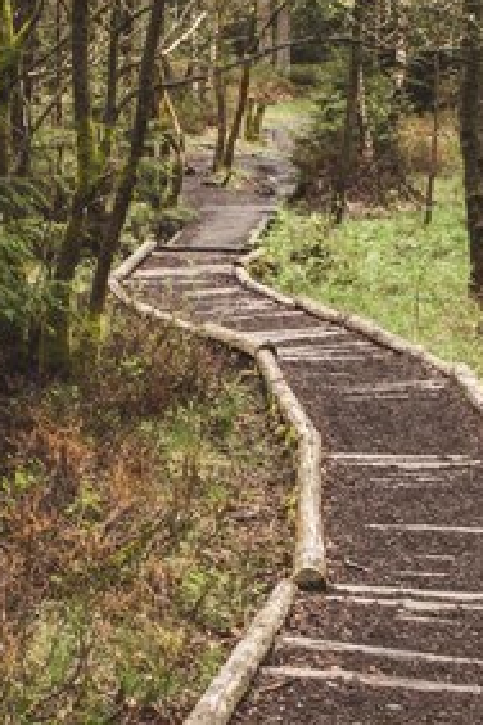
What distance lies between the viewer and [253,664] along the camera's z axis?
6.73 meters

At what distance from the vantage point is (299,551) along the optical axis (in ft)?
27.1

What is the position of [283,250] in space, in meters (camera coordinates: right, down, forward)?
(0.73, -1.94, 20.64)

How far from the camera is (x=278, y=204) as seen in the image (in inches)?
971

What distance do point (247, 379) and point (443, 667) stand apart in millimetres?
6762

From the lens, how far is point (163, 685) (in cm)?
646

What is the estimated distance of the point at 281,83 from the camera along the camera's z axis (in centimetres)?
4076

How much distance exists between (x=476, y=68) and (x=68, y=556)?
389 inches

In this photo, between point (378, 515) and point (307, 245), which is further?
point (307, 245)

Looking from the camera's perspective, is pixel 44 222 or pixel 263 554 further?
pixel 44 222

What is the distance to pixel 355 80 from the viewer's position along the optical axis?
21248 mm

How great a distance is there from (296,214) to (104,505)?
52.1 feet

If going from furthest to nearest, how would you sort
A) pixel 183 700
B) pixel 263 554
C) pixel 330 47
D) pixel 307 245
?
pixel 330 47 → pixel 307 245 → pixel 263 554 → pixel 183 700

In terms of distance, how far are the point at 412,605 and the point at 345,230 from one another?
14.9 m

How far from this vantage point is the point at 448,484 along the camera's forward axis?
9.84m

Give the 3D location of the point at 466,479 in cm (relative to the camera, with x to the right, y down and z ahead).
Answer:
(188, 98, 990)

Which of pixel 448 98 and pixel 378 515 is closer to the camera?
pixel 378 515

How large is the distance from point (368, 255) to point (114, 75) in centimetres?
849

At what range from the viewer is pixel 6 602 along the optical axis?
6.97 metres

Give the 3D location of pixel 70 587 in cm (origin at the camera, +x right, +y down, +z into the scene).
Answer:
(-110, 145, 754)

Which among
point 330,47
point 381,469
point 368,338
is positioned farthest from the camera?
point 330,47

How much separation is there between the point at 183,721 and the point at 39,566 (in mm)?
1806

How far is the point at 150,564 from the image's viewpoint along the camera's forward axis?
7.77 metres
